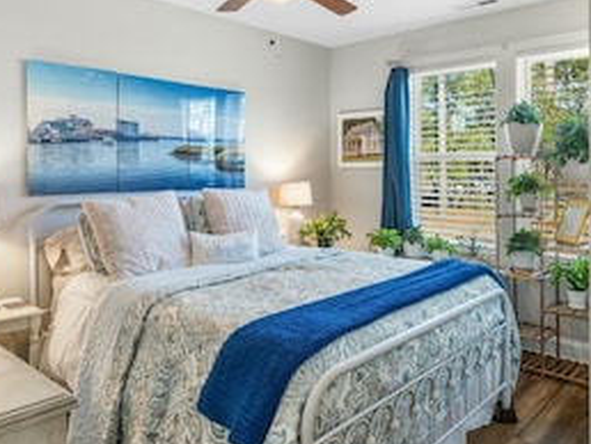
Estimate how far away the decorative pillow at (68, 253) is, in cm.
316.6
